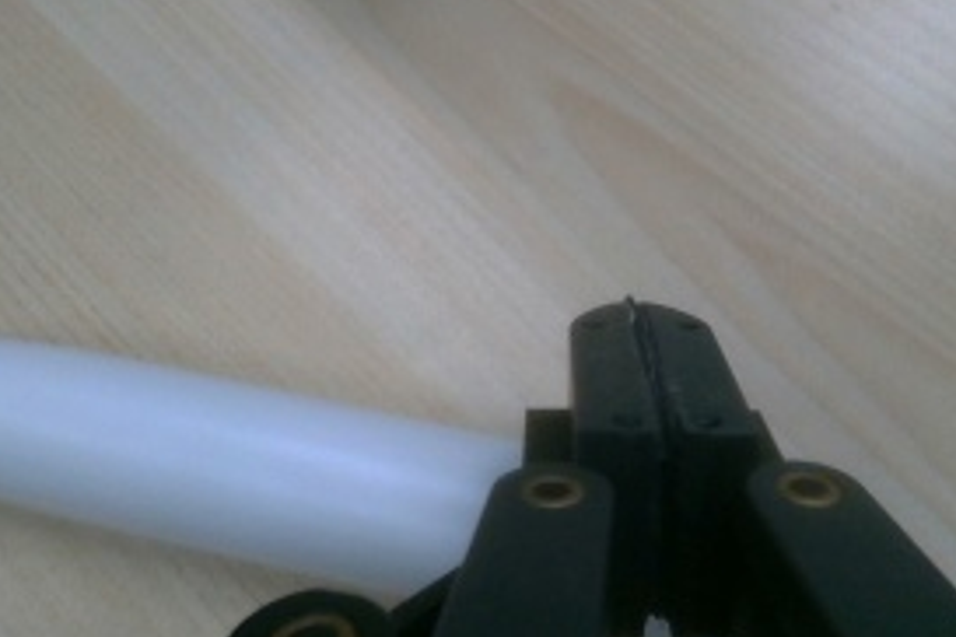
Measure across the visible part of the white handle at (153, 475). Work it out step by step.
True span: about 2.5 cm
Edge pixels: (140, 538), (175, 373)
Span in pixels = sqrt((175 - 140)^2 + (538 - 373)^2) = 169 px
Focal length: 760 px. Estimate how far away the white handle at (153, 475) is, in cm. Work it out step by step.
Depth = focal length * true span / span in pixels = 760 * 2.5 / 169 = 11.2 cm
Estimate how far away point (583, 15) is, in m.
0.174
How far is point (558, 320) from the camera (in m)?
0.143
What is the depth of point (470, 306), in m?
0.143
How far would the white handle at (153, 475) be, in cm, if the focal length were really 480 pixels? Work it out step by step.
Depth = focal length * true span / span in pixels = 480 * 2.5 / 169 = 7.1 cm
